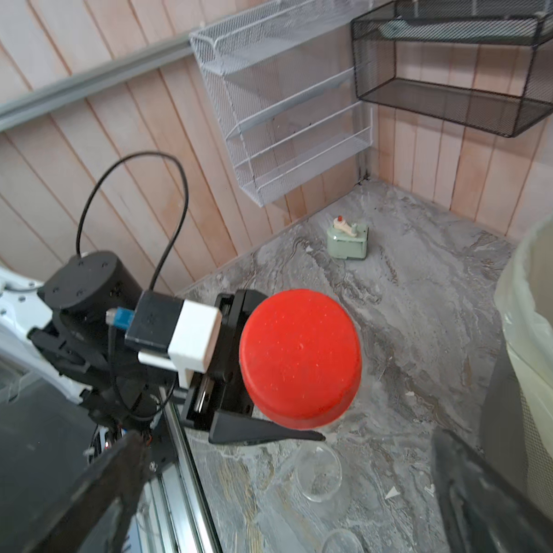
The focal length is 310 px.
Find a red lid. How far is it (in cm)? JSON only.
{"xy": [300, 352], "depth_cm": 15.3}
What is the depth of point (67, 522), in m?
0.064
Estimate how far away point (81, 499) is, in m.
0.068
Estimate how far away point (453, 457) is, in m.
0.083
